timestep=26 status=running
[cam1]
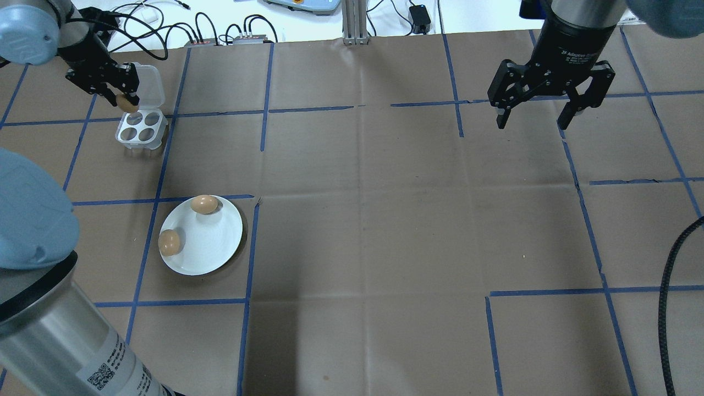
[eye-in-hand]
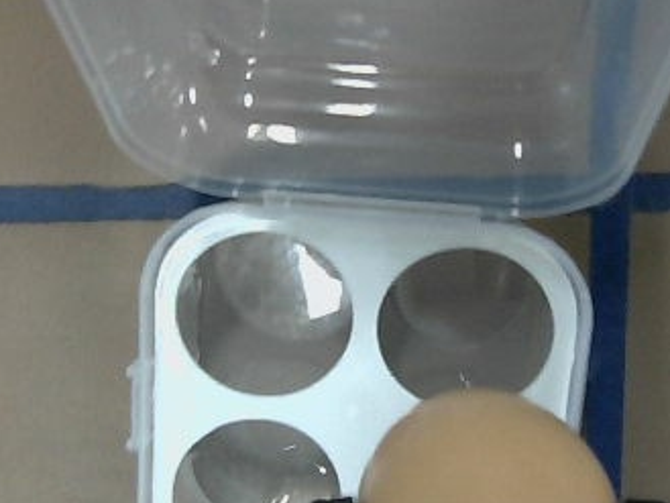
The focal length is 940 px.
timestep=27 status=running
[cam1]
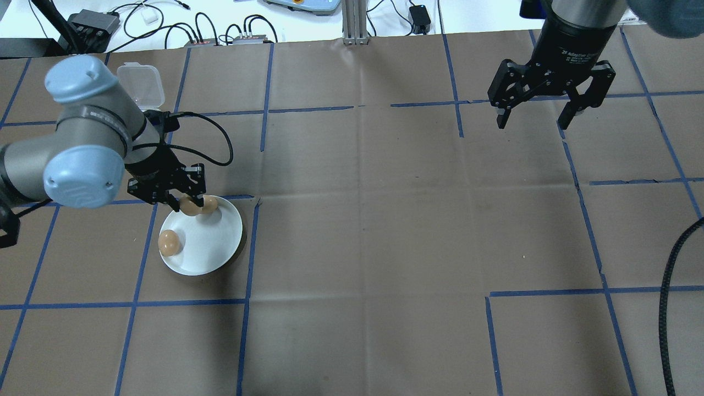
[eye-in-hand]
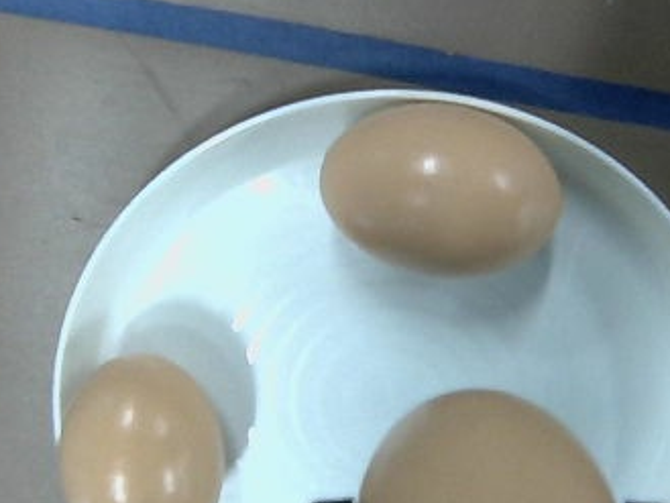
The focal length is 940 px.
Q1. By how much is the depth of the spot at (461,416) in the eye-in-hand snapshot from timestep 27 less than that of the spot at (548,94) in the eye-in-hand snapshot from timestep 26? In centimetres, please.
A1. 7.8 cm

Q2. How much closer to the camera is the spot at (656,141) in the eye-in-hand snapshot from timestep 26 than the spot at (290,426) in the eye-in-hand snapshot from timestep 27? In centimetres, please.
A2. 4.5 cm

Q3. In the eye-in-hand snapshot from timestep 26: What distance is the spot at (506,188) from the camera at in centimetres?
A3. about 21.9 cm

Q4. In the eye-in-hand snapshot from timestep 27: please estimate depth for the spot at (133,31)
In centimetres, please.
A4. about 25.0 cm

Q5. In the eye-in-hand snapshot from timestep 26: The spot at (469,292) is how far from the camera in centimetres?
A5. about 22.6 cm

